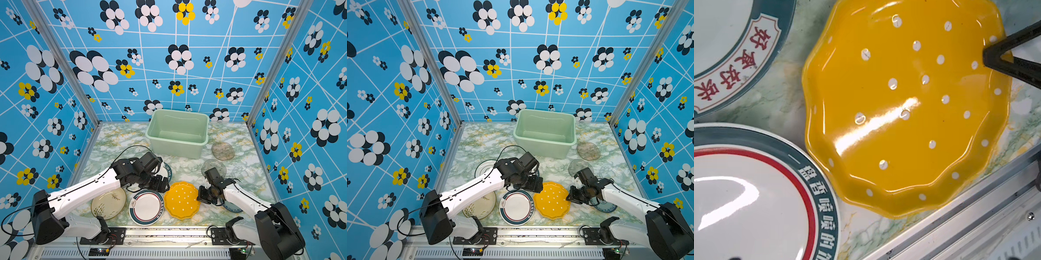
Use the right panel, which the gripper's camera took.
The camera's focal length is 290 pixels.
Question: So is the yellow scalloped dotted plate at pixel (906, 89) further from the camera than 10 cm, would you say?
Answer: yes

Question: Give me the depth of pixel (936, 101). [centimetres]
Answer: 27.0 cm

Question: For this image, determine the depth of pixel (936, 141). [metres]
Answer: 0.281 m

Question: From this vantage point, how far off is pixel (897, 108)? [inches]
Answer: 10.2 in

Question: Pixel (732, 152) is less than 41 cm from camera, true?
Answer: yes

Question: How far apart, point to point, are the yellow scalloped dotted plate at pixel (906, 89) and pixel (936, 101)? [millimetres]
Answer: 33 mm

